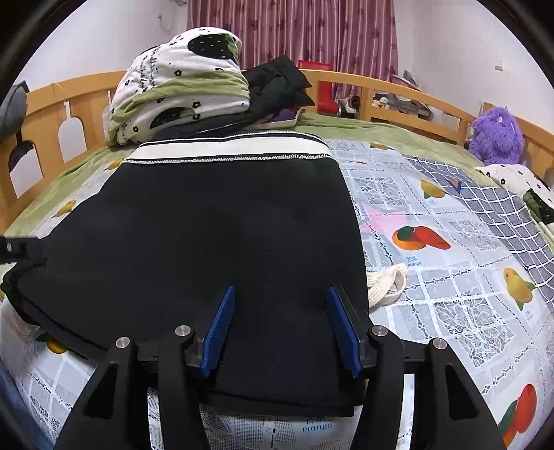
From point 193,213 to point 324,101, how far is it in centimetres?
186.8

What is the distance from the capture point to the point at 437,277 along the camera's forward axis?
16.6cm

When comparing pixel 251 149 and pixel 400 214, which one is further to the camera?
pixel 400 214

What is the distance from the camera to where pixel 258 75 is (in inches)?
26.28

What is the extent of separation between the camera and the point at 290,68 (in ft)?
2.06

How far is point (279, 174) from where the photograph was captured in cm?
18.9

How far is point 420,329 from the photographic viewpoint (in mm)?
126

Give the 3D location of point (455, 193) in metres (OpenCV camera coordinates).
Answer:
(0.349, -0.084, 0.316)

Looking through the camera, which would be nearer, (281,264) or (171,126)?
(281,264)

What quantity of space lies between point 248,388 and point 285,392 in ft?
0.05

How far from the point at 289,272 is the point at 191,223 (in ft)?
0.29

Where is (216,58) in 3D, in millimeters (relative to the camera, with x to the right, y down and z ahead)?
(-205, -560, 477)

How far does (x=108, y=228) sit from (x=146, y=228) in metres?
0.05

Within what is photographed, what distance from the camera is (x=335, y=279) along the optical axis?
122 millimetres

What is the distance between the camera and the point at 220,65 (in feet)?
1.62

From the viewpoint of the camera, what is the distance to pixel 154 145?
244mm

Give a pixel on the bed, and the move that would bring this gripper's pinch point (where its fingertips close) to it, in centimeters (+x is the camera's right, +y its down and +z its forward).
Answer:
(450,311), offset (14.6, 3.0, 0.4)

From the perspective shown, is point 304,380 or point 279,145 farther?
point 279,145
